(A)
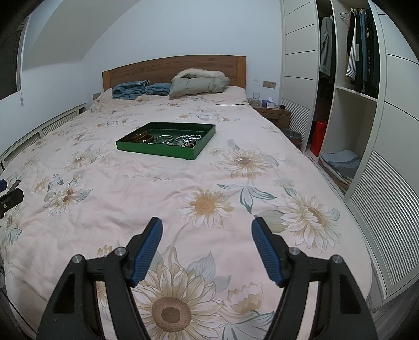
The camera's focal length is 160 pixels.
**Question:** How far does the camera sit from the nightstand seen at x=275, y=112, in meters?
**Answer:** 1.493

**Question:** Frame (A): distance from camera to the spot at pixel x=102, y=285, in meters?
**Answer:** 0.153

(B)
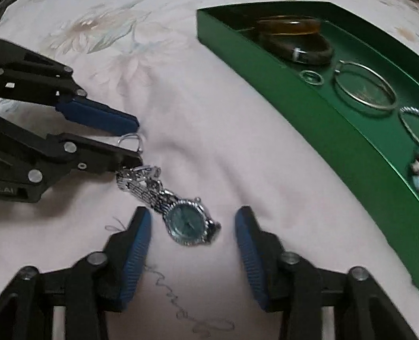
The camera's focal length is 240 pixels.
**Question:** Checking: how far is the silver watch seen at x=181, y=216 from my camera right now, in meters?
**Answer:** 0.114

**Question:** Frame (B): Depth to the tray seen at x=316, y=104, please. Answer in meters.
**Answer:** 0.124

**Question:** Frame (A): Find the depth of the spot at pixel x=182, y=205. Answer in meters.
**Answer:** 0.288

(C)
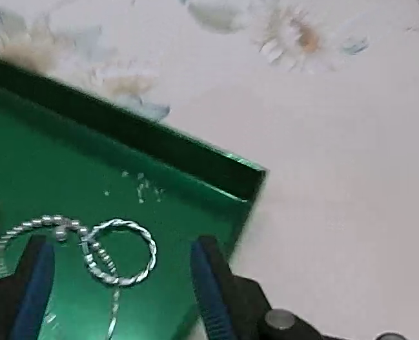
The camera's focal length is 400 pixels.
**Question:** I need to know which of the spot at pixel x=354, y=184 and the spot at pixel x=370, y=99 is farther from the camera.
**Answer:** spot at pixel x=370, y=99

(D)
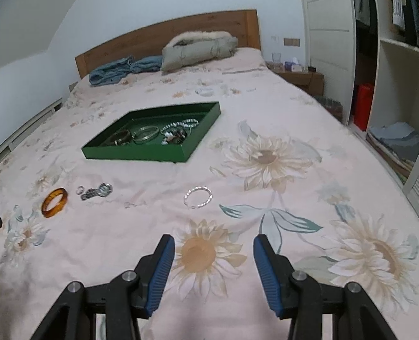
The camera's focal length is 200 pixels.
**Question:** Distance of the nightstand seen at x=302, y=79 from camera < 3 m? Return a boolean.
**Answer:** True

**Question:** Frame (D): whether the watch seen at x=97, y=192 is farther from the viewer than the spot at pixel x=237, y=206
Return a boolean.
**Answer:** True

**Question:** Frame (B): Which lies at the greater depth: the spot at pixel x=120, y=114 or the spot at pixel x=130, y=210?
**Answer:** spot at pixel x=120, y=114

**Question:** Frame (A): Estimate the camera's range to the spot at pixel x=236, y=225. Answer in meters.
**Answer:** 0.246

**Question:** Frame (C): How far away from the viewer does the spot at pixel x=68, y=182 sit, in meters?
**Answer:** 0.237

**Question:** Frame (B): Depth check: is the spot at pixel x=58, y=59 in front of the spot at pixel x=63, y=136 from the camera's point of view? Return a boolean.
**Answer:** False

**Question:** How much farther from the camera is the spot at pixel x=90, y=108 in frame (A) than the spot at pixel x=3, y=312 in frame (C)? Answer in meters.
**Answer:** 1.229

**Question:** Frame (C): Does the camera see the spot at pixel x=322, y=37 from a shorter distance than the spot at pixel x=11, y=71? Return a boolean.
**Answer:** False

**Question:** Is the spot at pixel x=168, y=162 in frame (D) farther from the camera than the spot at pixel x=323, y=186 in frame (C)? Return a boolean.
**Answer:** True

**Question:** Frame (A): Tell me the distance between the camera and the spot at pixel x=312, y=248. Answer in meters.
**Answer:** 0.191

